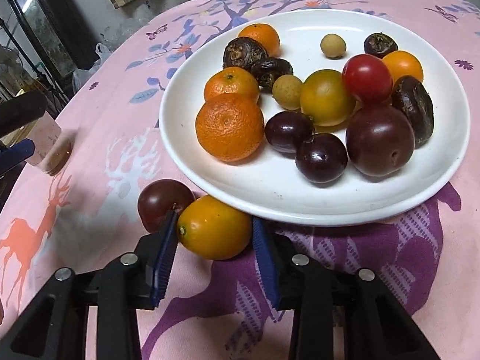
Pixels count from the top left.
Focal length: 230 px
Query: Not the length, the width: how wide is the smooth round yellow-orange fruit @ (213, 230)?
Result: 4 cm
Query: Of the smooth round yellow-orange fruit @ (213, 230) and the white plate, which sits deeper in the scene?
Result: The white plate
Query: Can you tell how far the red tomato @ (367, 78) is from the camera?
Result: 10 cm
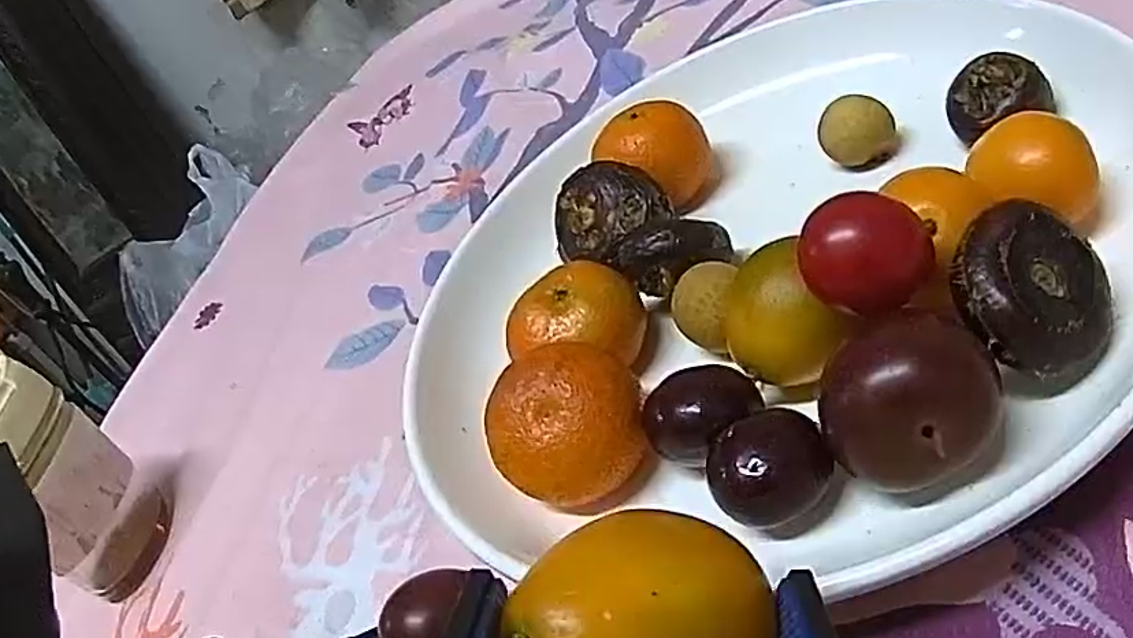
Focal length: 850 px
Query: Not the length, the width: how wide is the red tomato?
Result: 3 cm
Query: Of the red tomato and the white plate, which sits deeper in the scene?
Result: The white plate
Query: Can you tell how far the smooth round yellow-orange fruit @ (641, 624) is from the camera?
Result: 11 cm
